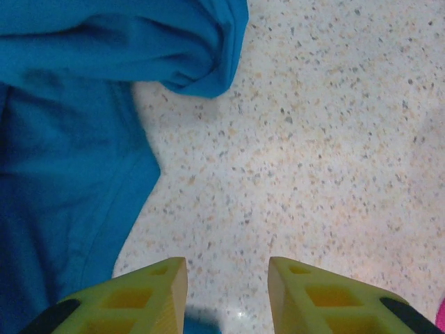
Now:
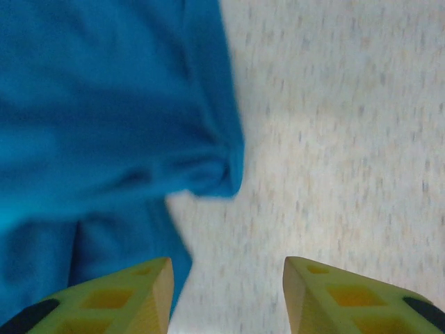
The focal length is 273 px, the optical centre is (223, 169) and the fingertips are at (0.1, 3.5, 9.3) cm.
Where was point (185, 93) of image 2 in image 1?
out of view
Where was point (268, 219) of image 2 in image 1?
[249, 124]
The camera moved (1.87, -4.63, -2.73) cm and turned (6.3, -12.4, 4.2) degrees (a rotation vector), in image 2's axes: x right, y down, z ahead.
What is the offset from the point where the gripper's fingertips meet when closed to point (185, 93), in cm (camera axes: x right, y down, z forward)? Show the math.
Same point in image 1: out of view, so can't triangulate
Depth by eye ≈ 17.7 cm
Right of the camera = (x - centre x) · depth / focal length = (185 - 223) · 17.7 / 273 = -2.5 cm
Down from the camera = (y - centre y) · depth / focal length = (93 - 169) · 17.7 / 273 = -4.9 cm
Offset = (right, down, depth) - fingertips = (-2.5, -4.9, 17.7) - (0.1, 3.5, 9.3) = (-2.6, -8.4, 8.4) cm
If I closed now, would that point be between the fingertips? no
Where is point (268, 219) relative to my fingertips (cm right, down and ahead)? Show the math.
Same point in image 1: (249, 124)
Lens distortion: small
With the camera's turn undone = (249, 124) rotated by (-6.3, 12.4, -4.2) degrees = (308, 149)
Disparity in y = 149 - 219 = -70 px
Pixels from centre = 149 - 169 = -20 px
Depth = (focal length · move down - pixels from centre · move ahead) / disparity = (273 · (-4.63) - (-20) · (-2.73)) / (-70) = (-1263.99 - 54.6) / (-70) = -1318.59 / (-70) = 18.8 cm
Right of the camera = (x - centre x) · depth / focal length = (268 - 223) · 18.8 / 273 = 3.1 cm
Down from the camera = (y - centre y) · depth / focal length = (219 - 169) · 18.8 / 273 = 3.4 cm
Offset = (right, down, depth) - fingertips = (3.1, 3.4, 18.8) - (0.1, 3.5, 9.3) = (3.0, -0.1, 9.5) cm
If I closed now, would that point be between the fingertips? no
